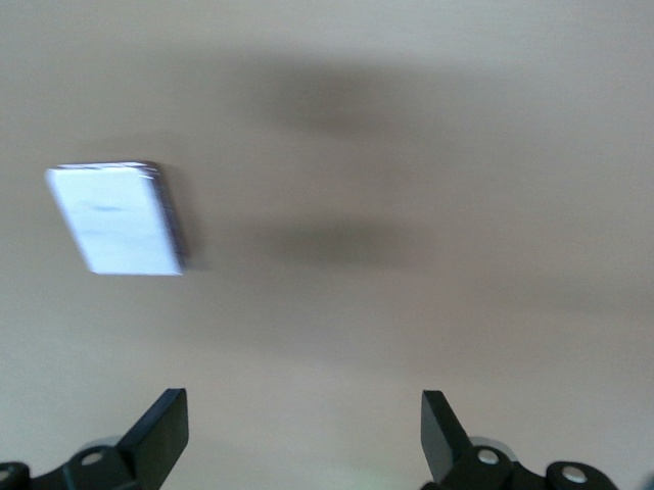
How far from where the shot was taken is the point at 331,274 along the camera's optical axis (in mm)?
302

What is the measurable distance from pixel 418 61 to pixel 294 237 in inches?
5.51

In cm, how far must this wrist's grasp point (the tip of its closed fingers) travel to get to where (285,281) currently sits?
15.2

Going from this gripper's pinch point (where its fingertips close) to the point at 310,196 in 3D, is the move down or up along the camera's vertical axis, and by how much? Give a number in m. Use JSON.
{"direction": "up", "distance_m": 0.099}

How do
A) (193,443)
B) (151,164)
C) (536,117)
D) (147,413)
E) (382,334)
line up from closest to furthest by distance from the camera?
(147,413), (536,117), (151,164), (382,334), (193,443)

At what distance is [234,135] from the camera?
0.26 m

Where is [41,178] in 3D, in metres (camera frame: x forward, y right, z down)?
(0.284, -0.209, -0.052)

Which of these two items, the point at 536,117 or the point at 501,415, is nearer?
the point at 536,117

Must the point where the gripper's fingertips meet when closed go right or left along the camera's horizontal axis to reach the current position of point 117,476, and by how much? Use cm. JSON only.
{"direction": "left", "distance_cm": 4.3}

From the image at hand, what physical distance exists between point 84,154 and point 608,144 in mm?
340

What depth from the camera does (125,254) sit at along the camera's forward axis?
29.9 centimetres

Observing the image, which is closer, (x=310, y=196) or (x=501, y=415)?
(x=310, y=196)

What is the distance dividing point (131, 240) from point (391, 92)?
0.21 metres

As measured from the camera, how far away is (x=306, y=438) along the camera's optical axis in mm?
407

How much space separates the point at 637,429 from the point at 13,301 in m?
0.57

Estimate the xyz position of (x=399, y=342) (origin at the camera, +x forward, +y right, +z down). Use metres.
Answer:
(0.330, 0.057, 0.078)

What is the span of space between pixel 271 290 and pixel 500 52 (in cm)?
22.2

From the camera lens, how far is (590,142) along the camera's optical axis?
9.35 inches

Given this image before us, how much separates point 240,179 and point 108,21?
116mm

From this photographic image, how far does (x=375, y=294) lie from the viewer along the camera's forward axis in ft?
1.01

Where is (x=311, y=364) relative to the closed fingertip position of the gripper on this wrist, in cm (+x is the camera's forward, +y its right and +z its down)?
(18.8, -0.7, 4.1)

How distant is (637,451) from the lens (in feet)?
1.22

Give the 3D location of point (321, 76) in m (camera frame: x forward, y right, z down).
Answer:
(0.233, -0.005, -0.102)

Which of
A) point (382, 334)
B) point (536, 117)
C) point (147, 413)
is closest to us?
point (147, 413)

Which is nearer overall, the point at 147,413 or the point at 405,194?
the point at 147,413

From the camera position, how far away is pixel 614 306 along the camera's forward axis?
294 mm

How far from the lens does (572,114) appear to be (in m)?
0.23
